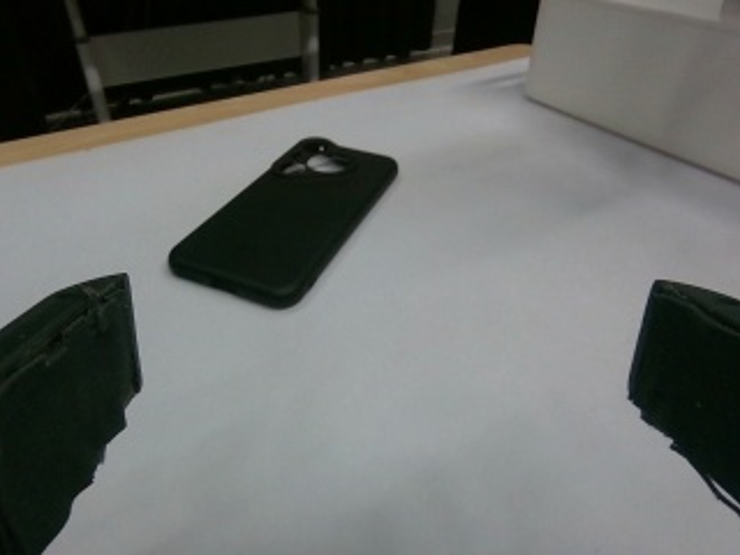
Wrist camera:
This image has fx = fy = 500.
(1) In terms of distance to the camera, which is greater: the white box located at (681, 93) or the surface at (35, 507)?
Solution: Probably the white box located at (681, 93).
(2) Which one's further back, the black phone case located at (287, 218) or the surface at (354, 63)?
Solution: The surface at (354, 63) lies farther out.
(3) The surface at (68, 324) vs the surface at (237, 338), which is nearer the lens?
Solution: Going with the surface at (68, 324).
